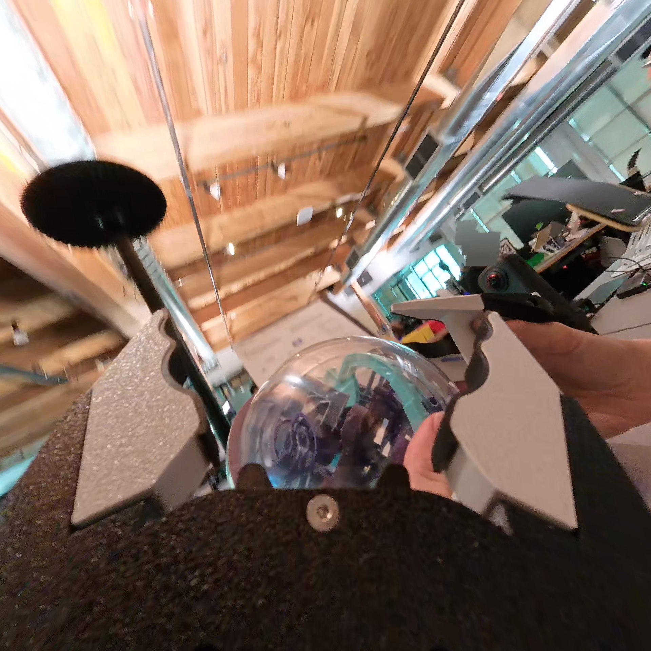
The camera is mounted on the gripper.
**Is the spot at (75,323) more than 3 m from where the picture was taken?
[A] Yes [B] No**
A

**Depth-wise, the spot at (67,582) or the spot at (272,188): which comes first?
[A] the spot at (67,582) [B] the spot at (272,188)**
A

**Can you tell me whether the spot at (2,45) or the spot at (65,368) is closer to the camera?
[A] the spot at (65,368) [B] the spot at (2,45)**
B

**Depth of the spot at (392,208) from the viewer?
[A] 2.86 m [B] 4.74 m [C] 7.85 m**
B

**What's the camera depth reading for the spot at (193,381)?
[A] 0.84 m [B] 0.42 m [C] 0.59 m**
A

